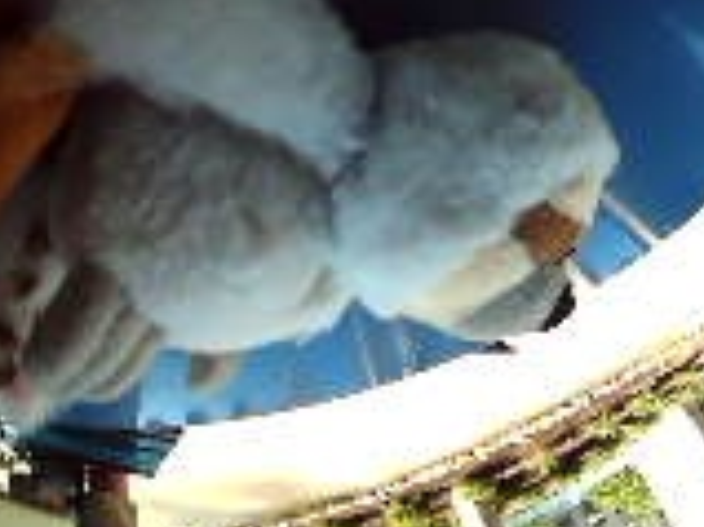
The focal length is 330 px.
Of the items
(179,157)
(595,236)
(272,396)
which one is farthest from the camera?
(272,396)

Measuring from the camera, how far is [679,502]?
2.939 metres

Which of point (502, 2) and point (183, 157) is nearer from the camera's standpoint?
point (183, 157)

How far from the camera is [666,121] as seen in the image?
0.384 feet

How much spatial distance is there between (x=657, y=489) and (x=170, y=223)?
719.7 cm

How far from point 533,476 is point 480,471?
1337 mm

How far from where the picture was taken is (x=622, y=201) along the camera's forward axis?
0.154 meters

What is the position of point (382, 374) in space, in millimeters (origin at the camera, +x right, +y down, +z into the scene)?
(20, 77, 229)

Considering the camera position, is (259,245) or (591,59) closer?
(259,245)

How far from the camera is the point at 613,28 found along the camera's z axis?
8.5 cm

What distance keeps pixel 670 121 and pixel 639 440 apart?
7109 millimetres

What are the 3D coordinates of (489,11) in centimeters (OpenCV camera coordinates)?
(3.6, -7.6, 7.9)

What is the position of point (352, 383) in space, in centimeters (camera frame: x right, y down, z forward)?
(-0.2, 8.3, 22.8)

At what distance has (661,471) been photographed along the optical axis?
3.479 m

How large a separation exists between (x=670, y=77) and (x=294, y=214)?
18.4 cm

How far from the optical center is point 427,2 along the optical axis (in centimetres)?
7.5

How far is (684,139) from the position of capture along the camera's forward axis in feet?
0.415

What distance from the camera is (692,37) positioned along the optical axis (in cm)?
8.3

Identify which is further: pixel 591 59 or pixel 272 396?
pixel 272 396

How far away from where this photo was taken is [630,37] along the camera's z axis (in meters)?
0.087

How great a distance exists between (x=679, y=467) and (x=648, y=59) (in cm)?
709.5

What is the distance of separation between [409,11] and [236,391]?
0.711 feet

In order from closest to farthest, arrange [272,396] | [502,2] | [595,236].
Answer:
[502,2] < [595,236] < [272,396]
